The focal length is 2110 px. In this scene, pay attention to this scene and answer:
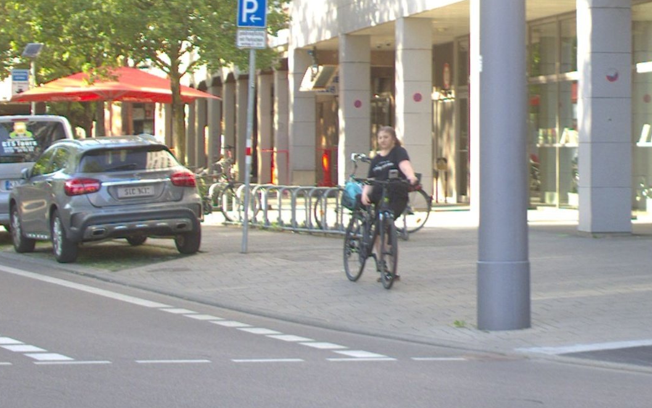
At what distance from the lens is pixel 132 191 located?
1016 inches

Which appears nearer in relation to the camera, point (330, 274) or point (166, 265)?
point (330, 274)

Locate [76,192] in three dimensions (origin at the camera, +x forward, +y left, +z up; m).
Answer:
(26.31, 3.09, 0.15)

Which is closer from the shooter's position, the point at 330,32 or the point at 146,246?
the point at 146,246

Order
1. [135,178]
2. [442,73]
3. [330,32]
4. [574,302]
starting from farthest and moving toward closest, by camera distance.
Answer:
[330,32] > [442,73] > [135,178] > [574,302]

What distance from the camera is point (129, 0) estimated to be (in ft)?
136

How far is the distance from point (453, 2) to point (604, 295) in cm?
2637

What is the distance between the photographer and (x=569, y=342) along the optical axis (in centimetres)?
1432

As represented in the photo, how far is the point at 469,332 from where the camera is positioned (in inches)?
585

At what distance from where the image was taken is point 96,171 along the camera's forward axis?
25.9 m

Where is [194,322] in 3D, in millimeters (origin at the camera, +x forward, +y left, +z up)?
(15081, 932, -834)

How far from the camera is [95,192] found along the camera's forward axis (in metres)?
25.9

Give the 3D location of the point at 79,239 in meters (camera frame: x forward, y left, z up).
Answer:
(25.41, 2.94, -0.42)

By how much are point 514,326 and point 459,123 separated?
34.0m

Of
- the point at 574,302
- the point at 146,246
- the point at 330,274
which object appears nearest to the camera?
the point at 574,302

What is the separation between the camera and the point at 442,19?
40.0 m

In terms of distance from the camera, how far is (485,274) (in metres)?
19.2

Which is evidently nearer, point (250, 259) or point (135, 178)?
point (250, 259)

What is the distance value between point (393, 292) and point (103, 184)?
8.38 meters

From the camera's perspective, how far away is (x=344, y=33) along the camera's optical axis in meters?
53.4

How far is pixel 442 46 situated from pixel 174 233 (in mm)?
14973

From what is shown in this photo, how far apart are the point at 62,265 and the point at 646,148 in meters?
16.1

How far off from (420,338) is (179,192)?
39.9ft
